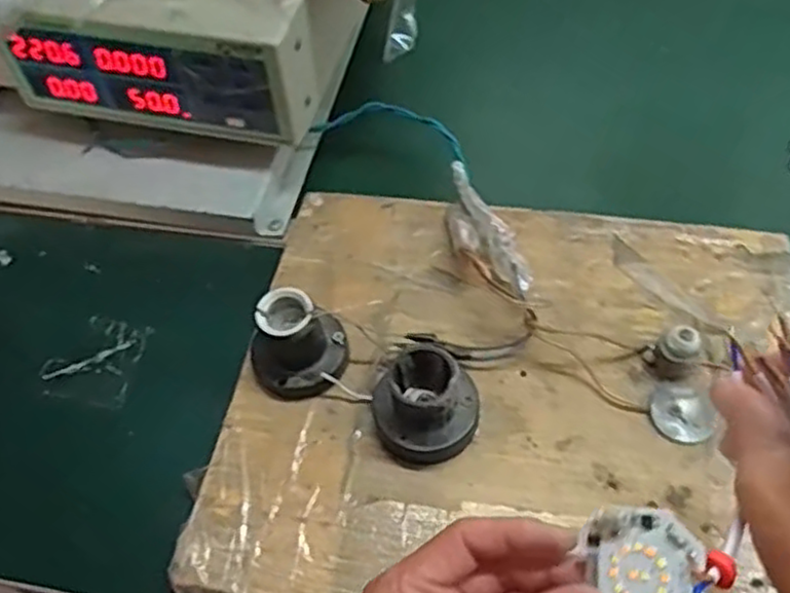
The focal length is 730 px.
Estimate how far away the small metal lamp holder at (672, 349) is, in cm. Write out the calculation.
Edges: (676, 325), (676, 380)
Real size ≈ 3.1 cm
Size in pixels = 380 - 325 = 55 px
Distance from the camera = focal length × real size / size in pixels = 730 × 3.1 / 55 = 41.1 cm
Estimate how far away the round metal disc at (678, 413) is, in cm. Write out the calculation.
Edges: (648, 414), (717, 414)
Real size ≈ 3.8 cm
Size in pixels = 717 - 648 = 69 px
Distance from the camera = focal length × real size / size in pixels = 730 × 3.8 / 69 = 40.2 cm
